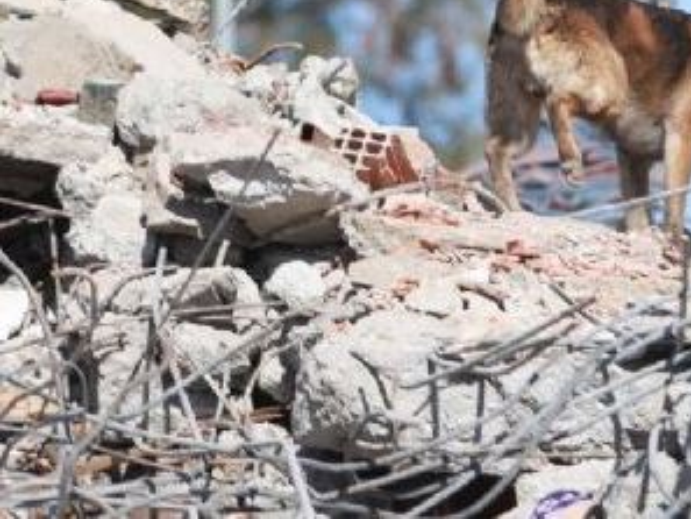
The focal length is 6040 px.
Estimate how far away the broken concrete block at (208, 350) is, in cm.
1488.4
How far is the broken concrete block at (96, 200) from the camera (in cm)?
1624.0
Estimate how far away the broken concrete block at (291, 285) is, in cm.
1537.6
